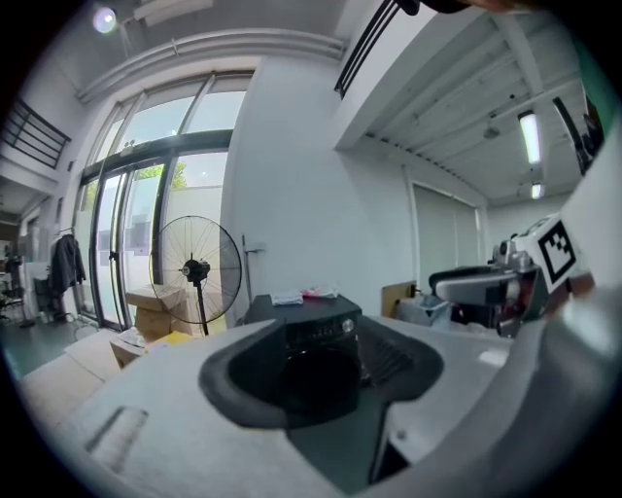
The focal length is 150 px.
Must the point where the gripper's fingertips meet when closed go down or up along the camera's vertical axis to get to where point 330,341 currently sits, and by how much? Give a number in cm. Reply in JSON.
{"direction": "down", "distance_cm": 40.5}

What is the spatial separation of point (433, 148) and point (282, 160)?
2.125 metres

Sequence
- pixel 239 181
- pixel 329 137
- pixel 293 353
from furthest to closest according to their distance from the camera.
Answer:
pixel 329 137 > pixel 239 181 > pixel 293 353

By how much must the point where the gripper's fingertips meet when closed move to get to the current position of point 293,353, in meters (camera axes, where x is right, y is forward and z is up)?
(-0.109, 0.468, -0.431)

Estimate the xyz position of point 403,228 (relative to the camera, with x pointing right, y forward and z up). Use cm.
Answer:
(114.5, 175.1, 24.9)

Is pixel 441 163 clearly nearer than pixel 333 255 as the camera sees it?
No

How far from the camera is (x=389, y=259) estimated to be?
1662 mm

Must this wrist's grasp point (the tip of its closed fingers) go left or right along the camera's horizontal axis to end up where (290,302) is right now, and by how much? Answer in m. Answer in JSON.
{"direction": "left", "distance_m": 0.165}

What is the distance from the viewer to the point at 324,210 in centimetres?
144.7

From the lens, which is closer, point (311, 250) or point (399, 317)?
point (311, 250)

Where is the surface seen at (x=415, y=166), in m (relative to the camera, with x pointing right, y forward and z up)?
(1.478, 1.786, 1.199)

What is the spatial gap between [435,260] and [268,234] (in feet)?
8.622

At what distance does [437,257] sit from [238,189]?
120.39 inches

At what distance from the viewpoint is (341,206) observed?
4.929 ft

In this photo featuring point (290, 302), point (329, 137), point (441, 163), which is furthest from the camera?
point (441, 163)

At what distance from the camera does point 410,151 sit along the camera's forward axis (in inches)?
67.84

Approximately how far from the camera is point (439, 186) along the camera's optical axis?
6.969 ft

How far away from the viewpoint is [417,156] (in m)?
1.797

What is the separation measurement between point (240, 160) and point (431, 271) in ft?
10.132

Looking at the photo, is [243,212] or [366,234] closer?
[243,212]

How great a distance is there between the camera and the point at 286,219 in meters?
1.344

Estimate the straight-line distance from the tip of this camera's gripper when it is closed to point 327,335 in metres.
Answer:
0.639

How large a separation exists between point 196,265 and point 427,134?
2.790 metres

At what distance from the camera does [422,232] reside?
2006 millimetres

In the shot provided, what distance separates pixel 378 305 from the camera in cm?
160.6

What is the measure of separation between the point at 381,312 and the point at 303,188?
166.3 cm

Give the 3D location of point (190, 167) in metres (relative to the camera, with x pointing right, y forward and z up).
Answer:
(-1.559, 1.365, 0.988)
